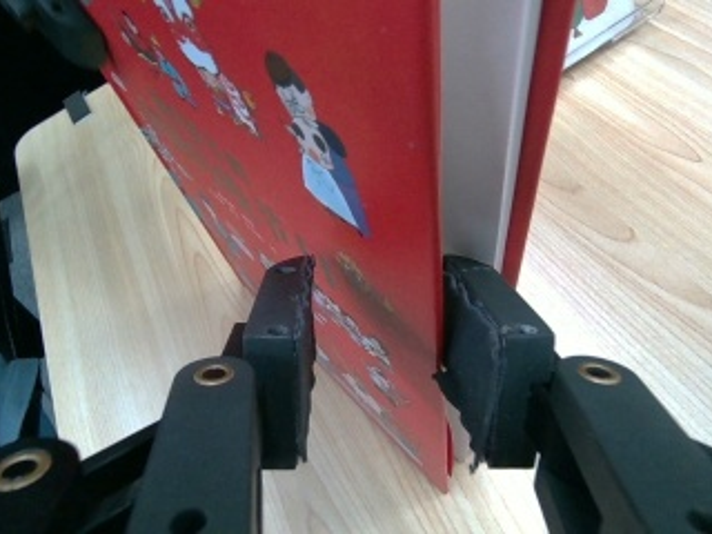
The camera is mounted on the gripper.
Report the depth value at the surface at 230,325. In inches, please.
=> 11.9 in
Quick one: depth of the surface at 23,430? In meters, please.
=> 0.303 m
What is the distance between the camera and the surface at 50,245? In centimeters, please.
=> 37.7 cm
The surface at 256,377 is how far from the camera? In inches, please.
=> 2.9 in
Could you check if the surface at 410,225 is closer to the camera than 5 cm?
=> no
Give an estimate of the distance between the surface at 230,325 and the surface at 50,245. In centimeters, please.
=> 19.1 cm
